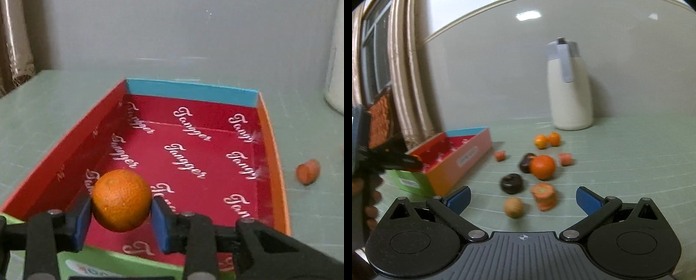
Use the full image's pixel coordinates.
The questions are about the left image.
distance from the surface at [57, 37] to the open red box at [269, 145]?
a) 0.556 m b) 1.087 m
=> a)
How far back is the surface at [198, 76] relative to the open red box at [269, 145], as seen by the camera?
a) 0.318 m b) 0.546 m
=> a)
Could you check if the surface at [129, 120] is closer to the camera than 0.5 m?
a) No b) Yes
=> b)
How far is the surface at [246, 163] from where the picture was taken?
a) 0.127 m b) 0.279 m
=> b)
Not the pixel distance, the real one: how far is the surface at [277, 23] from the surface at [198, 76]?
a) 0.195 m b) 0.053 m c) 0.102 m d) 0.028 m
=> a)
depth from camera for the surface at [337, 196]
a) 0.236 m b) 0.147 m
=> a)
